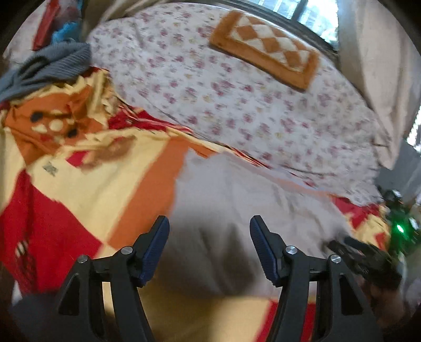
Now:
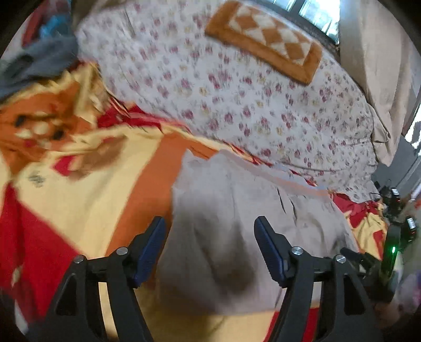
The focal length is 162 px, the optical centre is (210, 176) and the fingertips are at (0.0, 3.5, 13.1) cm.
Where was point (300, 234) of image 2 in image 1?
[299, 230]
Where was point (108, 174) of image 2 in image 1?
[118, 168]
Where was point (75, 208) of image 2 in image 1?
[85, 195]
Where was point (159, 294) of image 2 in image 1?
[159, 276]
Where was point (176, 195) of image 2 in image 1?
[179, 191]
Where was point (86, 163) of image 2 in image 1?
[98, 158]
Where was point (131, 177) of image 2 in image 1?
[138, 172]
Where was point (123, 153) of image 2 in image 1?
[132, 151]
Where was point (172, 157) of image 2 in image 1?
[177, 157]
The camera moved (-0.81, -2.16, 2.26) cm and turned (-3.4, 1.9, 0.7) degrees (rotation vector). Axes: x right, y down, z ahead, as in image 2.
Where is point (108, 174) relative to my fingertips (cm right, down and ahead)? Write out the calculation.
Same point in image 1: (118, 168)
Lens distortion: large, but it has little effect on this depth
With the camera's turn undone = (118, 168) rotated by (3.4, -1.9, -0.7) degrees = (110, 159)
Disparity in y = 159 − 174 = -15 px
Pixels from centre = 159 − 176 = -17 px
Depth = (focal length × move down − pixels from centre × move ahead) ÷ disparity = (162 × (-2.16) − (-17) × 2.26) ÷ (-15) = (-349.92 − (-38.42)) ÷ (-15) = -311.5 ÷ (-15) = 20.8 cm
Right of the camera ≈ -15.2 cm
Down from the camera ≈ -0.2 cm
From the fingertips = (right, down, depth) − fingertips = (-15.2, -0.2, 20.8) − (0.0, 3.5, 13.1) = (-15.2, -3.7, 7.7) cm
Would the fingertips close on that exact spot? no
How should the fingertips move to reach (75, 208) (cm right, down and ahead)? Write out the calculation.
Same point in image 1: (85, 195)
Lens distortion: too large to triangulate
Depth ≈ 14.1 cm
Right of the camera ≈ -16.3 cm
Down from the camera ≈ 3.9 cm
From the fingertips = (right, down, depth) − fingertips = (-16.3, 3.9, 14.1) − (0.0, 3.5, 13.1) = (-16.3, 0.4, 1.0) cm
Would the fingertips close on that exact spot? no
